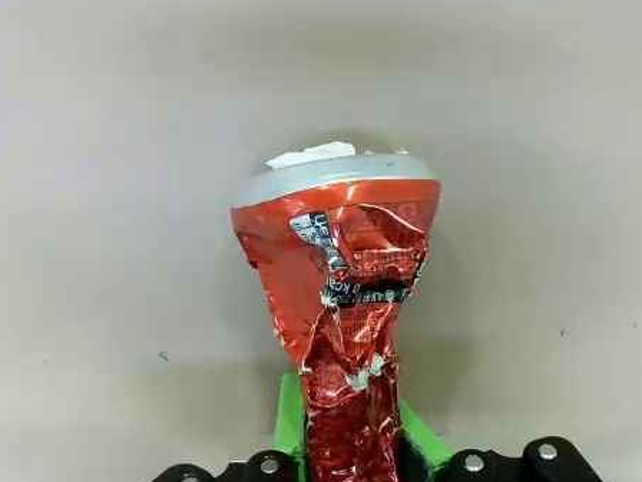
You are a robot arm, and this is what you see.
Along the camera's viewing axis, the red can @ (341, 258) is 4.2 in out.
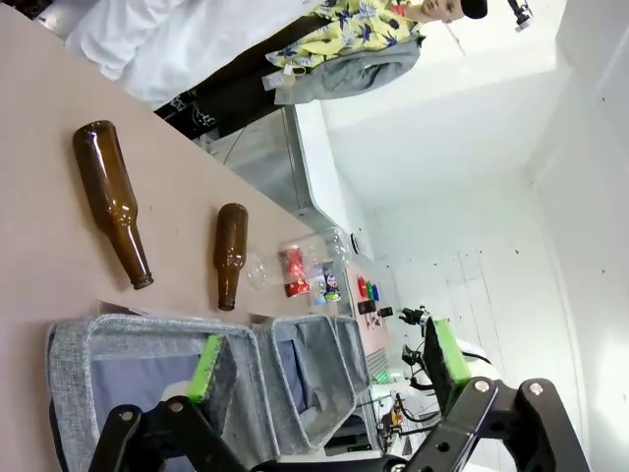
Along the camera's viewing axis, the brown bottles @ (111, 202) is 13.0 in out.
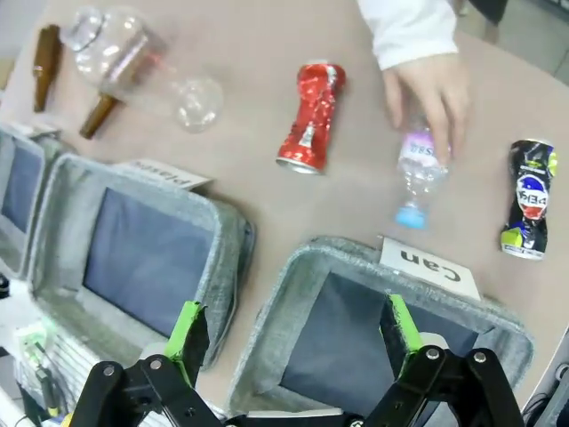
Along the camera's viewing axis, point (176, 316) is 16.0 in out.
